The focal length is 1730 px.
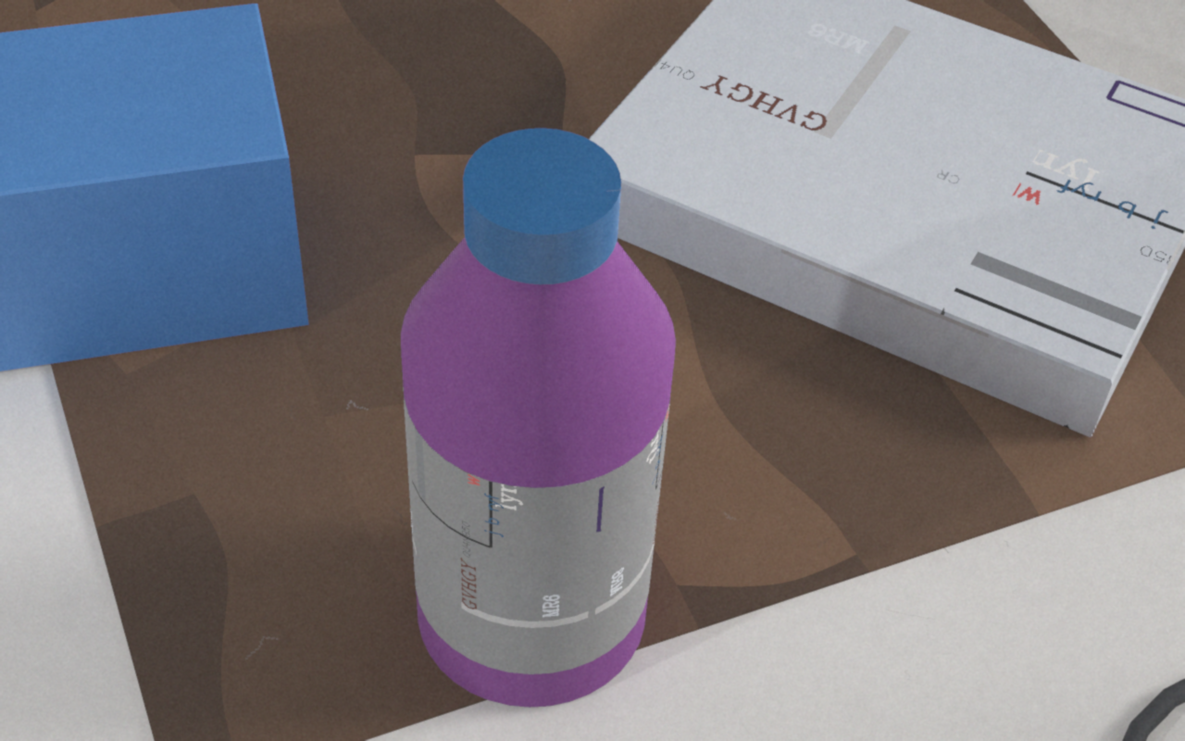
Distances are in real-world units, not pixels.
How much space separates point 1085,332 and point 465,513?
199 millimetres

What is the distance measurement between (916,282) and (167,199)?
0.205 metres

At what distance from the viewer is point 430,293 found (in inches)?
13.85

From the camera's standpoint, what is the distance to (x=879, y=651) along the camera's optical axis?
0.432 m

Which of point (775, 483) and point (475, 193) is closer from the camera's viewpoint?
point (475, 193)

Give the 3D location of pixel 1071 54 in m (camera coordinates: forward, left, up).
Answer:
(0.595, -0.164, 0.108)

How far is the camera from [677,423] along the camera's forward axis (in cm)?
47.8

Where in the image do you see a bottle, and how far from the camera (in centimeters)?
(535, 428), 34.1 centimeters

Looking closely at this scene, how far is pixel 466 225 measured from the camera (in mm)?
332

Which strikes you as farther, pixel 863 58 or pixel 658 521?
pixel 863 58

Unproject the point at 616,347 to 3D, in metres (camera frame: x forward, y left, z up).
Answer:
(0.342, -0.005, 0.004)

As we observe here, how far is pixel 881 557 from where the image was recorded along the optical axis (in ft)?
1.477

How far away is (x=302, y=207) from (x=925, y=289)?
0.189 m

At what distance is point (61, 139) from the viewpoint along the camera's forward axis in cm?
44.9

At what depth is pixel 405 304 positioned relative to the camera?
0.504 meters

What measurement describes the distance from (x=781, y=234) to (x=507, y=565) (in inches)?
6.41

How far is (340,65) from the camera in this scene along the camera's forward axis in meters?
0.576

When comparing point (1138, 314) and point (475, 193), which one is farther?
point (1138, 314)
